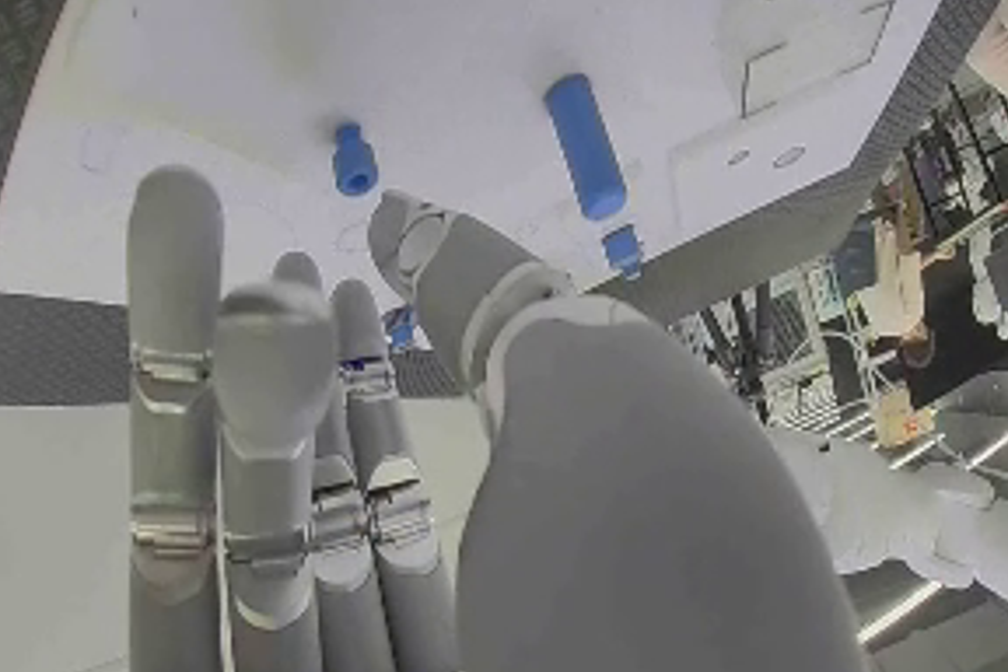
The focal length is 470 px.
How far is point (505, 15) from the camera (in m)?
0.117
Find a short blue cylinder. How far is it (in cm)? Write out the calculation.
Location: (575, 113)
Edge pixels: (564, 81), (608, 214)
Span in pixels = sqrt((608 - 564)^2 + (214 - 81)^2) = 140 px
Real span: about 4.1 cm
Depth = focal length * real span / span in pixels = 470 * 4.1 / 140 = 13.8 cm
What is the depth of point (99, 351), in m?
0.220
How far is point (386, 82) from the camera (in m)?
0.126
